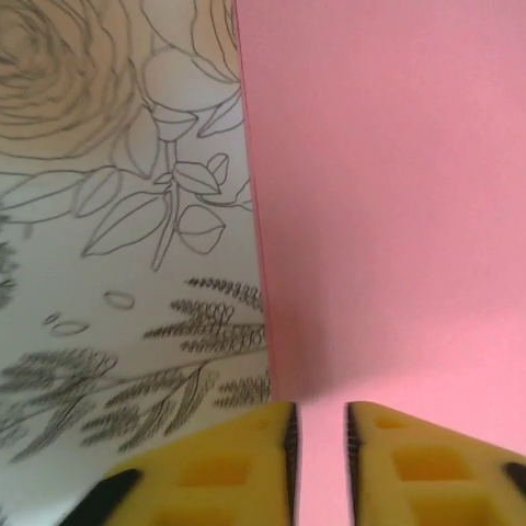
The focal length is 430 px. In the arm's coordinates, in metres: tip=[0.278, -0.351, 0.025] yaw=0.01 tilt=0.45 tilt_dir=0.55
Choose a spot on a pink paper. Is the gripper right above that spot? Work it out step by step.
Pink paper: pixel (424, 134)
Going straight down, the gripper lands at: (307, 398)
Error right in the image ≈ 0.029 m
Error up in the image ≈ 0.061 m
Image right, in the arm's axes = (cos(yaw), sin(yaw)) = (cos(0.01), sin(0.01)) = (1.000, 0.010)
Image up, in the arm's axes = (-sin(yaw), cos(yaw)) = (-0.010, 1.000)
Move = error right × image right + error up × image up = 0.029 × (1.000, 0.010) + 0.061 × (-0.010, 1.000) = (0.028, 0.061) m
New position = tip + move = (0.278, -0.351) + (0.028, 0.061) = (0.306, -0.290) m
Distance to move = √(0.028² + 0.061²) = 0.067 m
Lined up (within 0.02 m)? 0.067 ≥ 0.02, so no
